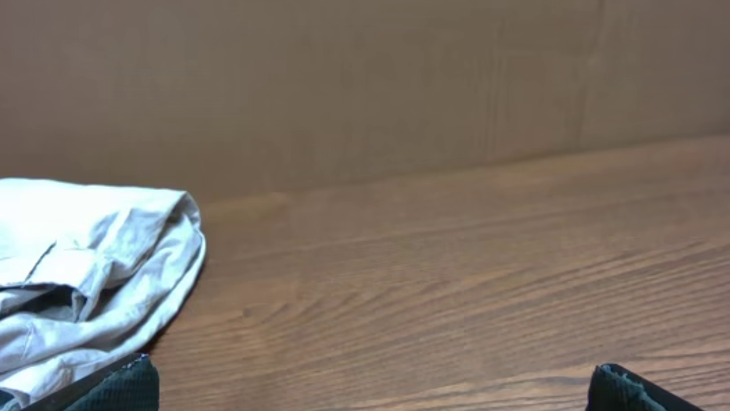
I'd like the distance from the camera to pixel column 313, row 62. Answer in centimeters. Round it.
55
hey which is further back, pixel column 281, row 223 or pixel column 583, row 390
pixel column 281, row 223
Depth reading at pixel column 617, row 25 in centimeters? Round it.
58
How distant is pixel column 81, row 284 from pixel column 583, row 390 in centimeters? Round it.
35
